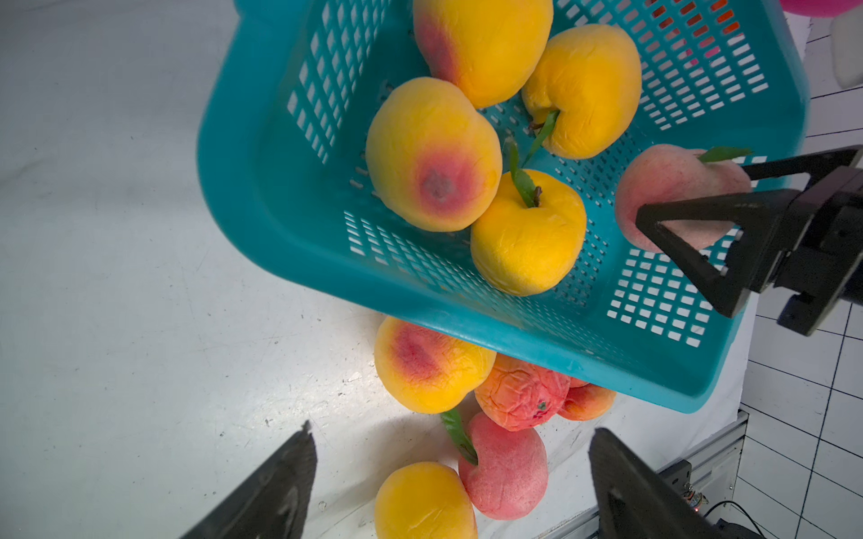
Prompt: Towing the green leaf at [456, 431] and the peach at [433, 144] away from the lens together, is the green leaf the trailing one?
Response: no

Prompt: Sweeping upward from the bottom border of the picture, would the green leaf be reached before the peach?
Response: yes

